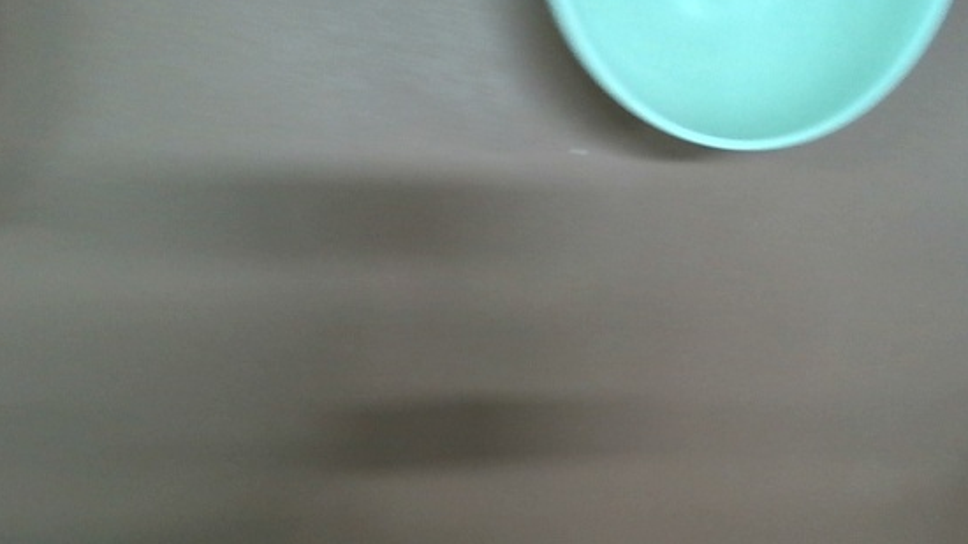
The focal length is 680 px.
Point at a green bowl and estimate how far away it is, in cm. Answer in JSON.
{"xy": [754, 2], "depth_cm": 23.9}
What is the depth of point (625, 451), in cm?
30.2
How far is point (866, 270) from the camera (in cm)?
29.6
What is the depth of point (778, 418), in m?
0.31
